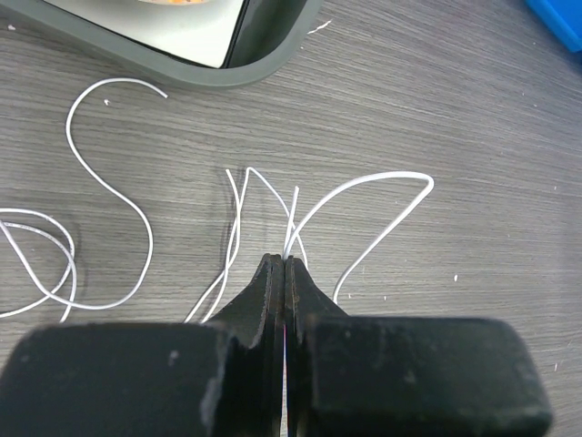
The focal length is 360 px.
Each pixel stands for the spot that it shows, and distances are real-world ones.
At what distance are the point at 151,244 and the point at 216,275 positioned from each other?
0.148 ft

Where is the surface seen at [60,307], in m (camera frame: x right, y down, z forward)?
(-0.128, 0.048, 0.196)

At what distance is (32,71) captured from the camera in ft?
0.624

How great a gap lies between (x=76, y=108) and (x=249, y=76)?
0.103m

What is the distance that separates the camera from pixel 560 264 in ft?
1.269

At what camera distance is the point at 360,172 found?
278 millimetres

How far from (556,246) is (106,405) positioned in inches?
18.30

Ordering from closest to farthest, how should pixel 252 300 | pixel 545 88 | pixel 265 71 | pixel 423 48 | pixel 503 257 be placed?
1. pixel 252 300
2. pixel 265 71
3. pixel 423 48
4. pixel 503 257
5. pixel 545 88

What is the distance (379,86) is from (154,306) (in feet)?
0.761

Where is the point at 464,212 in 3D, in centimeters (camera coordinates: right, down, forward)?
(15.8, -0.7, 32.5)

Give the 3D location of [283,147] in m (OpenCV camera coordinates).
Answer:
(-0.006, -0.051, 0.251)

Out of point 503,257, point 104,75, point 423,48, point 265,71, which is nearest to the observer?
point 265,71

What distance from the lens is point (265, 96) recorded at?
245 millimetres

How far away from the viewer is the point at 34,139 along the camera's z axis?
191 mm

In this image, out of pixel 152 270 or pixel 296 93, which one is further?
pixel 296 93

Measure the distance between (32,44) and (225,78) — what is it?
0.113 meters

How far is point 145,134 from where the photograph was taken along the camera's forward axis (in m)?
0.214

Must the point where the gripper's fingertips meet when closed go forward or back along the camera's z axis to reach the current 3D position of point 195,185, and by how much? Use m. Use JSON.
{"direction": "forward", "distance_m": 0.077}

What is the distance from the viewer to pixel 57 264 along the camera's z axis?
0.641 feet

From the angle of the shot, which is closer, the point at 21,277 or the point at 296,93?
the point at 21,277

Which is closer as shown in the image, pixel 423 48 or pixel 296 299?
pixel 296 299

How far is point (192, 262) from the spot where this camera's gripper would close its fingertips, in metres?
0.097

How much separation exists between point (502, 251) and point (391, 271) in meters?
0.138

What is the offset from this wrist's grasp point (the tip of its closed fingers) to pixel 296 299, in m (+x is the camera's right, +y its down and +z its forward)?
(0.004, 0.003, -0.055)

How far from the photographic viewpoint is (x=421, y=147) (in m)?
0.304

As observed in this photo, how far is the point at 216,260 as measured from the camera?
23.2 cm

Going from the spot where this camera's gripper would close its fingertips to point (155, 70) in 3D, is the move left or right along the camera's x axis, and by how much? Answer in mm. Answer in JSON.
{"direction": "left", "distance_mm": 57}
